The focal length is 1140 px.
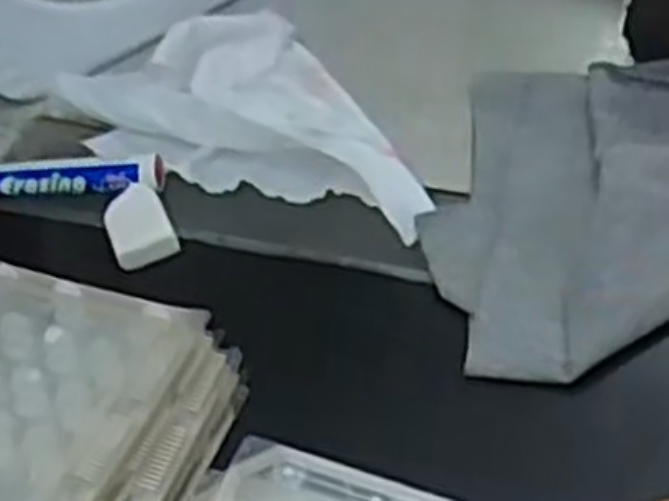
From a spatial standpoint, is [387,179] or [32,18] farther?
[32,18]

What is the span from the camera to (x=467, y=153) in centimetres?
48.3

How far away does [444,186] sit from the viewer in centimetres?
48.1

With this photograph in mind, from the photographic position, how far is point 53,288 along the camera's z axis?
413 mm

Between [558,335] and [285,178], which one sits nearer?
[558,335]

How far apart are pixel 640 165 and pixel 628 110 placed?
51 millimetres

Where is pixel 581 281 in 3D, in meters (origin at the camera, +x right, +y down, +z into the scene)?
(0.088, 0.011, 0.413)

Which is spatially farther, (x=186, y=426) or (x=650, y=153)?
(x=650, y=153)

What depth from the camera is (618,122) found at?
480 millimetres

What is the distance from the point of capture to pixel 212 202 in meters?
0.485

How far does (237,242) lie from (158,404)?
0.353ft

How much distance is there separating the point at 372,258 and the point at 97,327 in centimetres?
11.4

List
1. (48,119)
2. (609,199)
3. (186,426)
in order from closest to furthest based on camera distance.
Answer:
(186,426), (609,199), (48,119)

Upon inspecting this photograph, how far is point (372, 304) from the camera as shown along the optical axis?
441mm

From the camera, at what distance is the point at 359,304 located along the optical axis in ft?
1.452

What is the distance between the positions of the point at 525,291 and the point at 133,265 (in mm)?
155

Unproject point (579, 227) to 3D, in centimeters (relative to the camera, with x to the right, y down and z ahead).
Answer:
(9.1, -0.9, 43.2)

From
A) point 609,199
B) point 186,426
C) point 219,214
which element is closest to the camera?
point 186,426

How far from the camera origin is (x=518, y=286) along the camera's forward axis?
0.422 metres

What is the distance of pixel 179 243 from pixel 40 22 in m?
0.145

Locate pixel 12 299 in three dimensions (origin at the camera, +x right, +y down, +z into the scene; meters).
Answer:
(-0.117, 0.018, 0.410)

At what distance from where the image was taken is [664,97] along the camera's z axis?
485 mm
